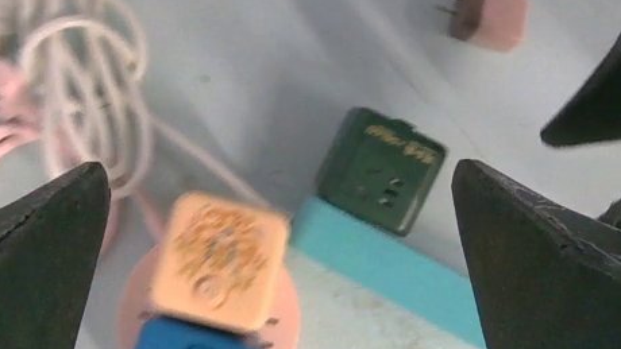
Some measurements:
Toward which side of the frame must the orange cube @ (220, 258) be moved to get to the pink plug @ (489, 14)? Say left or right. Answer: right
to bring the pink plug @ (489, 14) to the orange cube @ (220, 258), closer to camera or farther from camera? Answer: closer
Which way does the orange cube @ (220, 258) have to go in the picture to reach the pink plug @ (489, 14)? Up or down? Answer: up
